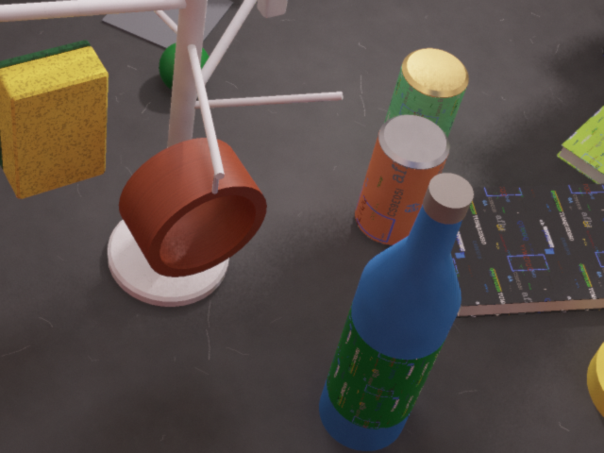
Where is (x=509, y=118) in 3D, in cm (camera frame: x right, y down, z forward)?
(22.8, -11.9, 121.0)

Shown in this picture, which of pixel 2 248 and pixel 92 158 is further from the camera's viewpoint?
pixel 2 248

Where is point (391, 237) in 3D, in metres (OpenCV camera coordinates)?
(0.086, 0.010, 1.059)

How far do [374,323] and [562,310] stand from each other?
324 millimetres

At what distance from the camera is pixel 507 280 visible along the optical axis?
104.3cm

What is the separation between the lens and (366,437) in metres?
0.913

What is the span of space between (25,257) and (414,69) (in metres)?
0.404

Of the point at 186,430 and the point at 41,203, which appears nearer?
the point at 186,430

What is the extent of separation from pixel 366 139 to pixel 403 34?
178mm

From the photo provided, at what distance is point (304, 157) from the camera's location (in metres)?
1.128

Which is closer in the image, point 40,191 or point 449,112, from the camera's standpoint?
point 40,191

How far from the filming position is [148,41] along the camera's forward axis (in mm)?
1196

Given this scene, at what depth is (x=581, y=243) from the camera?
1.086m

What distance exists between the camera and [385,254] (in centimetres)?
79.4

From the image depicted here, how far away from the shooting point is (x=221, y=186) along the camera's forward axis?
745 millimetres

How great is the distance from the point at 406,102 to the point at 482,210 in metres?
0.134

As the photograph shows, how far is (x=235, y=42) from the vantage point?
3.993 ft
